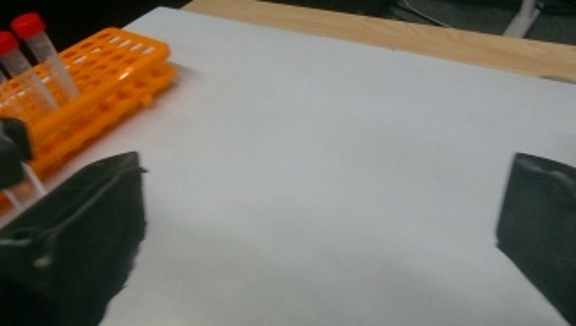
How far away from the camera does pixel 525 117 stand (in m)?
0.307

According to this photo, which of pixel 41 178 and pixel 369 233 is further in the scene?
pixel 41 178

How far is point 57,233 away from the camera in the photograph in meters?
0.068

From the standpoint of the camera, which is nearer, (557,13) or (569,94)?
(569,94)

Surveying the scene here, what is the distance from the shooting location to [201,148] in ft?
1.125

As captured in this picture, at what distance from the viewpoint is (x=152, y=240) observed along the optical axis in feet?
0.924

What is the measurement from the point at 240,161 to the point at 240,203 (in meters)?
0.045

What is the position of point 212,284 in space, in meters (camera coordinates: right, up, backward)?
(-0.049, -0.079, -0.249)

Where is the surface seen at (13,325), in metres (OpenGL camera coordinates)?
(-0.048, -0.028, -0.067)

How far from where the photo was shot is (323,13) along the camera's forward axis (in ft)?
1.754

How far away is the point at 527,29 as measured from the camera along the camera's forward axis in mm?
1446

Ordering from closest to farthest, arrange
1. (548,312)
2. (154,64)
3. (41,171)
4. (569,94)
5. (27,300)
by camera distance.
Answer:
(27,300)
(548,312)
(569,94)
(41,171)
(154,64)

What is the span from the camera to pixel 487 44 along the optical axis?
0.416 m

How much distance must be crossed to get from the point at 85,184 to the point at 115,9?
1.205m

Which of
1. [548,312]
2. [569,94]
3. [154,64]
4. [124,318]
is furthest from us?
[154,64]

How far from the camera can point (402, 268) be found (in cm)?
23.7

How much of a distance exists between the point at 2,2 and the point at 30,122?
28.06 inches

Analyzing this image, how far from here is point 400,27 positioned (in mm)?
472

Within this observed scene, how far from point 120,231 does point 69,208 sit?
15mm

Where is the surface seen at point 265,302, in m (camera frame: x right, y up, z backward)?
(-0.014, -0.085, -0.236)

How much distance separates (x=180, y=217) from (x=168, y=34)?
1.080 feet

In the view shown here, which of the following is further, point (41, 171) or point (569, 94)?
point (41, 171)

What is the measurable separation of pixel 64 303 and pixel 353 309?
18.5cm
